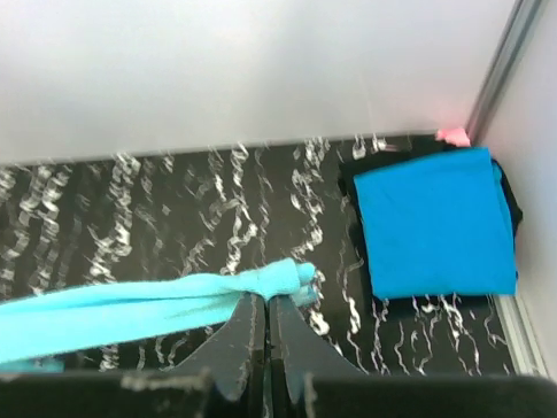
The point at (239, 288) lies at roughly 14 centimeters from the camera.
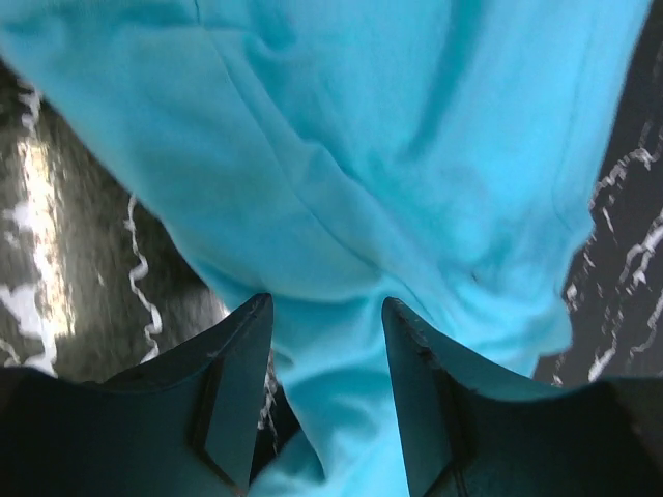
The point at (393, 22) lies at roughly 14 centimeters from the camera.
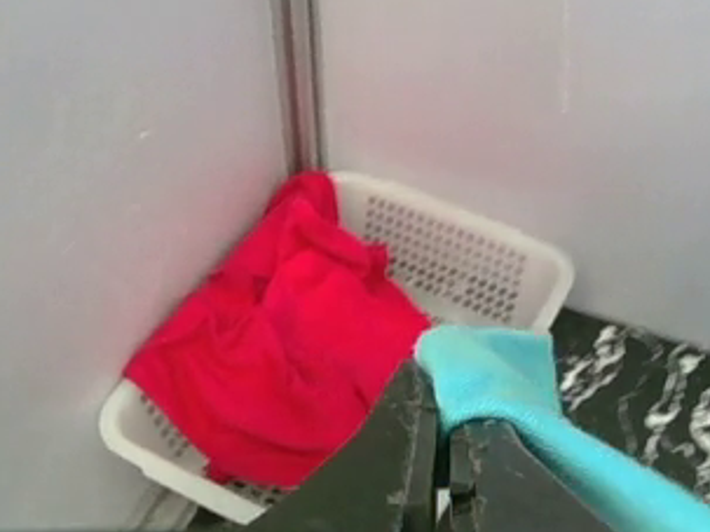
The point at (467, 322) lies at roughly 87 centimeters from the camera.
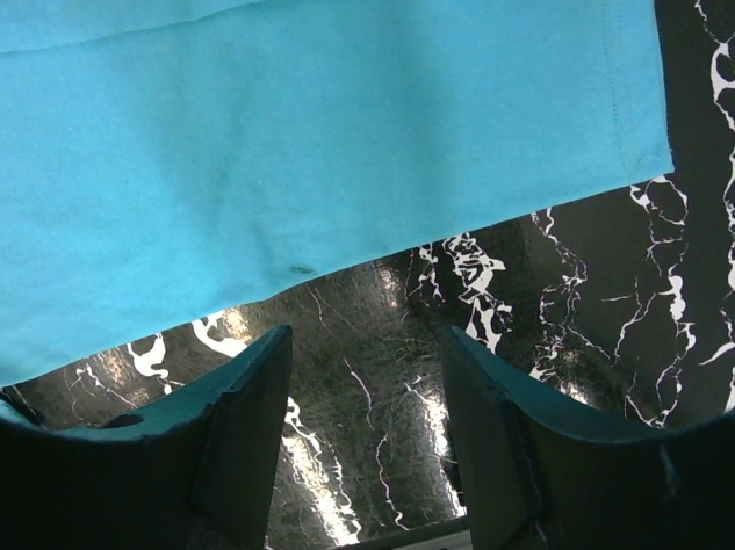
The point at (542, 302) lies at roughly 24 centimeters from the camera.
